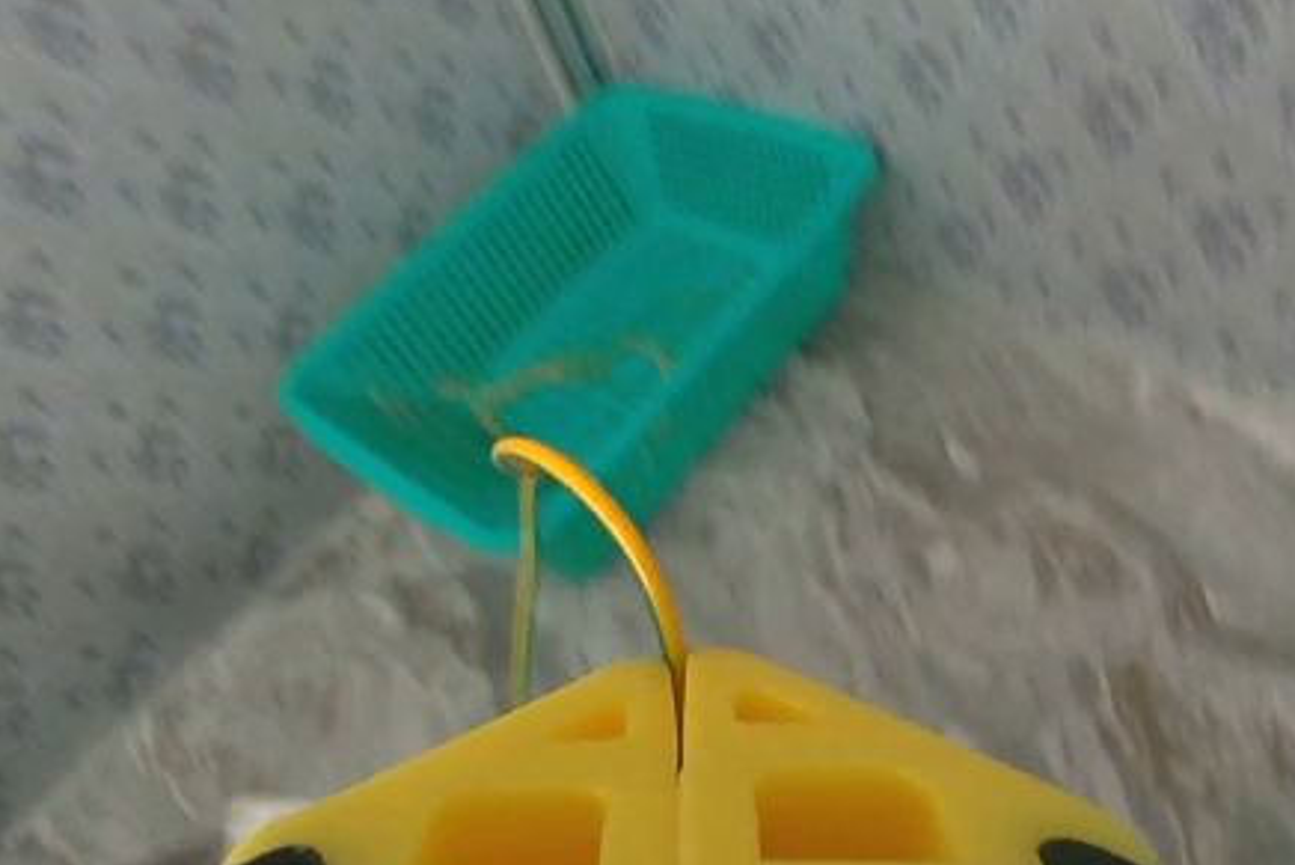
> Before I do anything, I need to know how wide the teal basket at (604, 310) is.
Around 351 mm across.
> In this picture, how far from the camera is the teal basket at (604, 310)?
862 mm or so.
